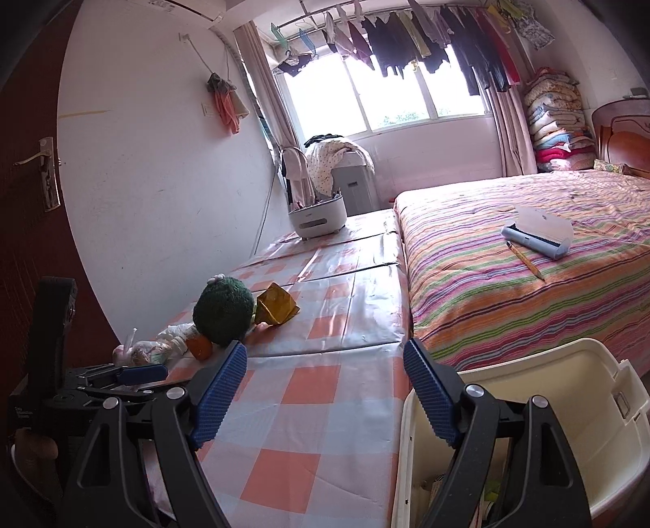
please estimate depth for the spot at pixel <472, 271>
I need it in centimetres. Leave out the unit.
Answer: 34.0
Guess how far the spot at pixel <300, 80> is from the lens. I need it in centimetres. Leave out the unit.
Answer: 222.6
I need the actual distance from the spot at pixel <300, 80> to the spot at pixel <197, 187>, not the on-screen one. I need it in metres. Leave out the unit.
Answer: 2.274
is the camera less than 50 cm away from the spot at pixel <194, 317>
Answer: Yes.
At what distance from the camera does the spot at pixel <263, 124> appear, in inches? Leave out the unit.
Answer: 61.5
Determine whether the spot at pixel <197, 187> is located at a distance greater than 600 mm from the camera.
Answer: Yes.
